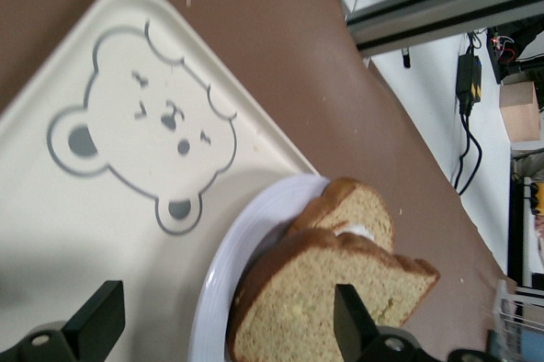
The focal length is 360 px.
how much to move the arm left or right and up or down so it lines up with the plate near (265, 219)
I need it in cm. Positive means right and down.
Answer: (+1.9, -2.1)
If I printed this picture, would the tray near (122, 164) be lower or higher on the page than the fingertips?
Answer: Higher.
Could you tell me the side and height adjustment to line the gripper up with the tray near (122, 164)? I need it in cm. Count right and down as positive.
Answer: (-6.1, -6.2)
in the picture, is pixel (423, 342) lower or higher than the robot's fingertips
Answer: Lower.
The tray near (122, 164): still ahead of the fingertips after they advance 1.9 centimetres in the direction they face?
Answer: Yep.
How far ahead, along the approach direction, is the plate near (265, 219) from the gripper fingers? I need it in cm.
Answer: 8.0
